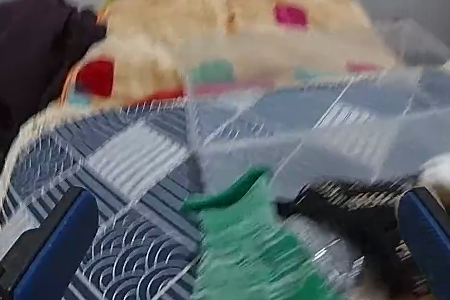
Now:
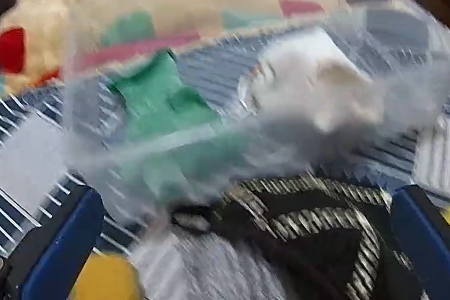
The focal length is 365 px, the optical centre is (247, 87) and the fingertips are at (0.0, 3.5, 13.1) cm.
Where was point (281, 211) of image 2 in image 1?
[353, 194]
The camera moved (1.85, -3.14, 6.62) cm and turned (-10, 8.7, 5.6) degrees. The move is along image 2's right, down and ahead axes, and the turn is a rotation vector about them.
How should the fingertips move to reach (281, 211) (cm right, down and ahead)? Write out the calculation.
Same point in image 1: (353, 194)
Lens distortion: large, but it mostly cancels out here
Without the rotation = (353, 194) rotated by (10, -8.7, -5.6) degrees = (299, 118)
Shift in y = 118 - 211 = -93 px
Pixels from centre = 118 - 87 = 31 px
Depth = (focal length · move down - pixels from centre · move ahead) / shift = (365 · (-3.14) - 31 · 6.62) / (-93) = (-1146.1 - 205.22) / (-93) = -1351.32 / (-93) = 14.5 cm
Right of the camera ≈ 1.4 cm
Down from the camera ≈ 5.2 cm
From the fingertips = (right, down, depth) - fingertips = (1.4, 5.2, 14.5) - (0.0, 3.5, 13.1) = (1.4, 1.7, 1.4) cm
Between the fingers? no
